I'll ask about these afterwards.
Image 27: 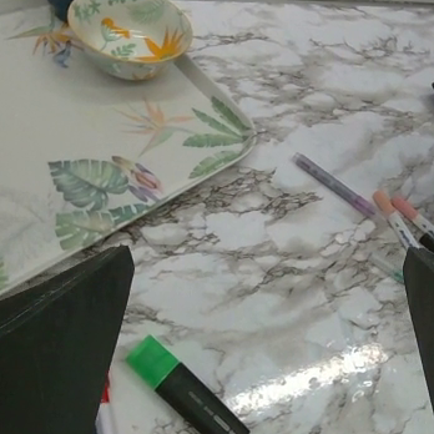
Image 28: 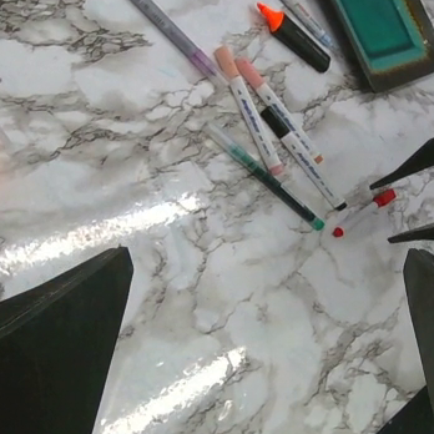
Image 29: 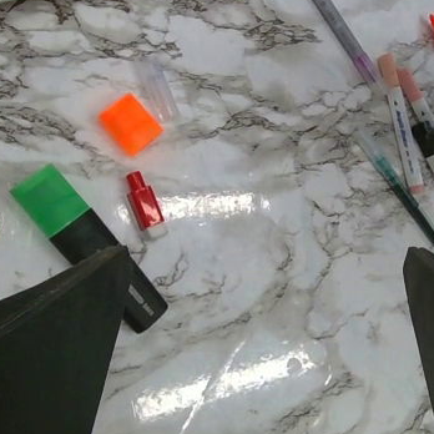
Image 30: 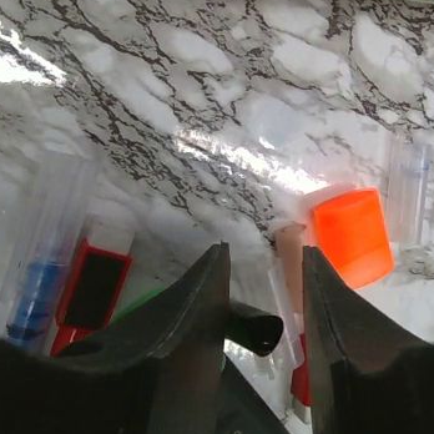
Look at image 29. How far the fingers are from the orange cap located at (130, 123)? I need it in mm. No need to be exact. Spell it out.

One hundred seventy-five millimetres

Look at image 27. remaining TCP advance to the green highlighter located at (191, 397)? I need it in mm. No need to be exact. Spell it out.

Thirty-three millimetres

